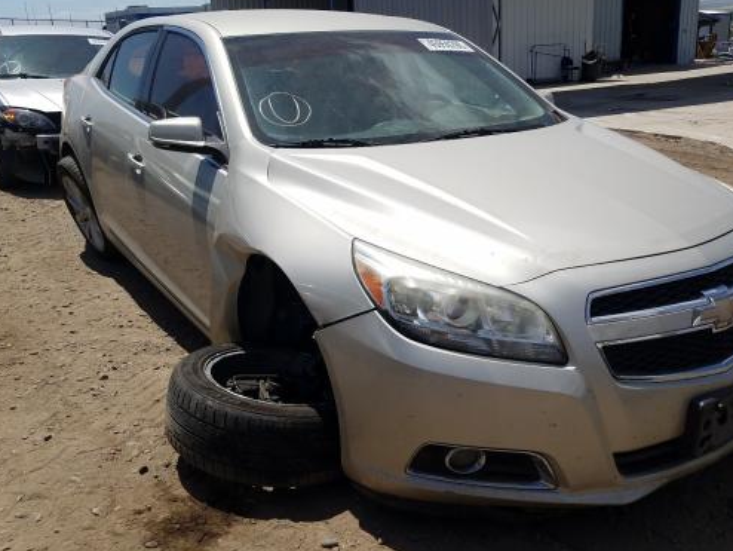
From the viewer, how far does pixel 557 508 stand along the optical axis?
238 cm

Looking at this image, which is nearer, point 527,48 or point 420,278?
point 420,278

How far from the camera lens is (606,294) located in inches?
88.2

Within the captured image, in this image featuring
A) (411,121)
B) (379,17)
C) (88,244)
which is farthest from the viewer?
(88,244)

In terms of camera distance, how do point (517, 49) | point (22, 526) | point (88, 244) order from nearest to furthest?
1. point (22, 526)
2. point (88, 244)
3. point (517, 49)

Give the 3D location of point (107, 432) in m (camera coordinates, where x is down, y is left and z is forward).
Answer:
(0.67, 1.10, 3.37)

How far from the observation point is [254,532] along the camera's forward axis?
2.67 m

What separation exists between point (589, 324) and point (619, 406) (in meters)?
0.26

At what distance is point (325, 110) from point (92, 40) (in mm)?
7146

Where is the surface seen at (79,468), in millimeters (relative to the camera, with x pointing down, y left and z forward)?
(754, 1121, 3104)

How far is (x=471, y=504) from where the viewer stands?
7.91ft

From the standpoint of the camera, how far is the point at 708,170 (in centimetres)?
865

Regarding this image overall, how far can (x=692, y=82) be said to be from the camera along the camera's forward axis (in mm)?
21251

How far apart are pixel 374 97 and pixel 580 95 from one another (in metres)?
16.5

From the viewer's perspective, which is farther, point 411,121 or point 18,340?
point 18,340

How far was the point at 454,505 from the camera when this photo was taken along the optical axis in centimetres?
248

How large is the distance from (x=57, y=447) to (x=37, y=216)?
177 inches

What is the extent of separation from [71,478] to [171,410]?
1.73 feet

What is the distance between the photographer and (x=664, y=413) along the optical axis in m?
2.30

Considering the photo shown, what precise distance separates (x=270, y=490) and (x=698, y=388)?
1.53 m

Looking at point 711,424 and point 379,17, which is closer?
point 711,424

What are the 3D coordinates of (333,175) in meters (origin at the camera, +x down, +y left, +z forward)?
(-0.36, 0.12, 2.80)

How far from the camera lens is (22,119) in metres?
7.69
